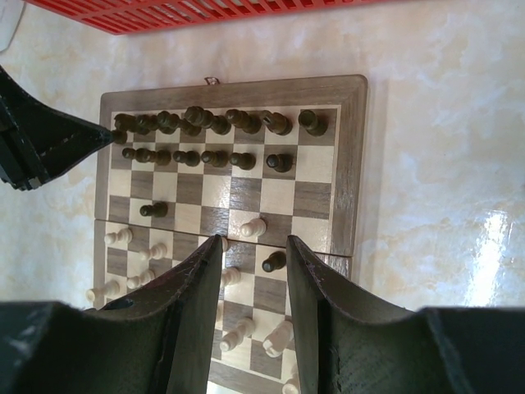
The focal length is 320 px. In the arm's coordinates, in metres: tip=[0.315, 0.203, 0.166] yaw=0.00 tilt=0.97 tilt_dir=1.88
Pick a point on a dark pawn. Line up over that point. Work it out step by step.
Dark pawn: pixel (281, 163)
Where the gripper would land: (318, 229)
Error right in the picture ≈ -0.025 m
Error up in the picture ≈ 0.052 m
Picture right, in the arm's axes = (cos(yaw), sin(yaw)) = (cos(0.00), sin(0.00)) = (1.000, 0.000)
Picture up, in the arm's axes = (-sin(yaw), cos(yaw)) = (0.000, 1.000)
Move = error right · picture right + error up · picture up = -0.025 · (1.000, 0.000) + 0.052 · (0.000, 1.000) = (-0.025, 0.052) m
Goal = tip + move = (0.315, 0.203) + (-0.025, 0.052) = (0.290, 0.255) m
Length of the move = √((-0.025)² + 0.052²) = 0.058 m
Lined up to begin with (within 0.02 m)? 0.058 ≥ 0.02, so no
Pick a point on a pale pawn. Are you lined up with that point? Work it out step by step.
Pale pawn: pixel (244, 328)
Where the gripper would land: (318, 229)
Error right in the picture ≈ -0.064 m
Error up in the picture ≈ -0.089 m
Picture right, in the arm's axes = (cos(yaw), sin(yaw)) = (cos(0.00), sin(0.00)) = (1.000, 0.000)
Picture up, in the arm's axes = (-sin(yaw), cos(yaw)) = (0.000, 1.000)
Move = error right · picture right + error up · picture up = -0.064 · (1.000, 0.000) + (-0.089) · (0.000, 1.000) = (-0.064, -0.089) m
Goal = tip + move = (0.315, 0.203) + (-0.064, -0.089) = (0.251, 0.114) m
Length of the move = √((-0.064)² + (-0.089)²) = 0.110 m
Lined up (within 0.02 m)? 0.110 ≥ 0.02, so no
